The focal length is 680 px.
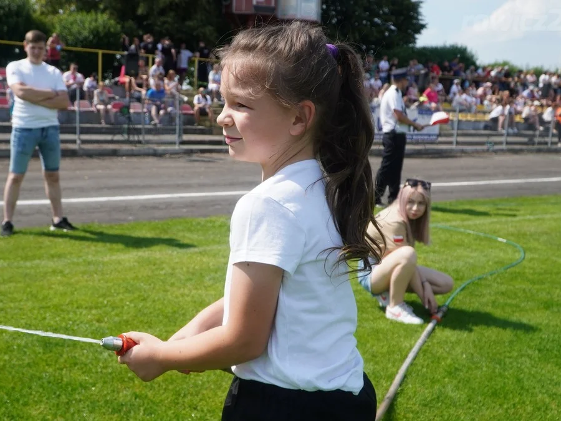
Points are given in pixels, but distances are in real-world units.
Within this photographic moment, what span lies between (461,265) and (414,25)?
138ft

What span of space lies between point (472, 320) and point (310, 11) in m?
7.34

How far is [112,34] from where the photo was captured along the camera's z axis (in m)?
31.7

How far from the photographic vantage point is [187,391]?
384 cm

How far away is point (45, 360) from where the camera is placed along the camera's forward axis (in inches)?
159

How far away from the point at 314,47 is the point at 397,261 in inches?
150

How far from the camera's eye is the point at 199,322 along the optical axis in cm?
206

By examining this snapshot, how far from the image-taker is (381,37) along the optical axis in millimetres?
42169

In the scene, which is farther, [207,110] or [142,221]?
[207,110]

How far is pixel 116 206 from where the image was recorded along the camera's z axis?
10180mm

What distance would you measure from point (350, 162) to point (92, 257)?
17.5 feet

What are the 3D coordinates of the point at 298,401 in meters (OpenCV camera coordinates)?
(0.05, 0.49, 1.75)

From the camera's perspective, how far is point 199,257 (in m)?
6.99

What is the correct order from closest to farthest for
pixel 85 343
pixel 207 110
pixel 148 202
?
pixel 85 343 < pixel 148 202 < pixel 207 110

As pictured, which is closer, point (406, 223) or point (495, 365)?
point (495, 365)

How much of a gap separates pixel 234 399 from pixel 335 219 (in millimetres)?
561

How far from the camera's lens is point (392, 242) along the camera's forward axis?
18.0 ft

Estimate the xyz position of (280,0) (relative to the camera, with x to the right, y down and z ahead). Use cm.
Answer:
(-1, -375, 1223)

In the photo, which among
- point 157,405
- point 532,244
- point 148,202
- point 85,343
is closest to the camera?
point 157,405

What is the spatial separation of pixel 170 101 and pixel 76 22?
1383 centimetres

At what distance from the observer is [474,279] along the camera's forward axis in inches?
261

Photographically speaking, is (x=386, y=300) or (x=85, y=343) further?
(x=386, y=300)

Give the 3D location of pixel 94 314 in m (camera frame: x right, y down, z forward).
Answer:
(-1.35, 0.75, 4.91)
